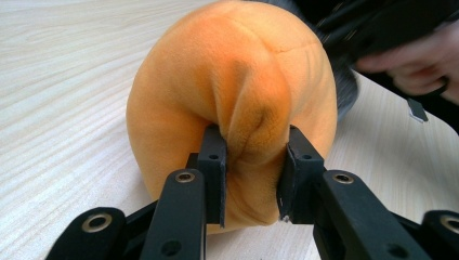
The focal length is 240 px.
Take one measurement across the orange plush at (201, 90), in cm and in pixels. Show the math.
Real size ≈ 6.6 cm
Edges: (151, 51), (284, 155)
Size in pixels = sqrt((284 - 151)^2 + (155 - 51)^2) = 169 px
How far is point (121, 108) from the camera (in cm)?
19.2
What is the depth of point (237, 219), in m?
0.103
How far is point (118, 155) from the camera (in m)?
0.164
